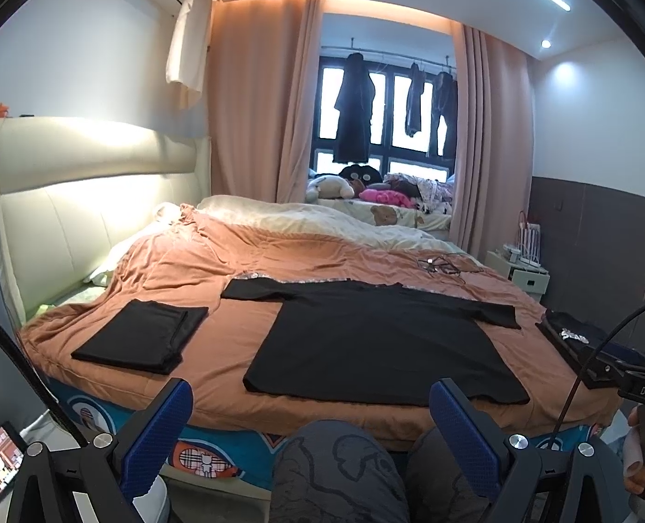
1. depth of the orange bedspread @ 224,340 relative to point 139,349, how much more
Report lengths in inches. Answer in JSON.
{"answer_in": 4.2}
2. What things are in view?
Bed, headboard, black clothes, curtains, window, nightstand, gripper jaws
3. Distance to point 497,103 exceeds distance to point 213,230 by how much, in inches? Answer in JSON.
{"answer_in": 11.6}
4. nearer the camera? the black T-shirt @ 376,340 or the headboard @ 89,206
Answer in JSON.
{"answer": "black T-shirt"}
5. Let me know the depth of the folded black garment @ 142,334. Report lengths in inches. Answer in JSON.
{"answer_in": 19.9}
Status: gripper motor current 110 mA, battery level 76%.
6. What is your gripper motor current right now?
My gripper motor current is 110 mA.
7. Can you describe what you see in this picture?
A bedroom where black clothes are laid out on a bed with orange bedding, with two gripper jaws in the foreground and curtains and a window behind.
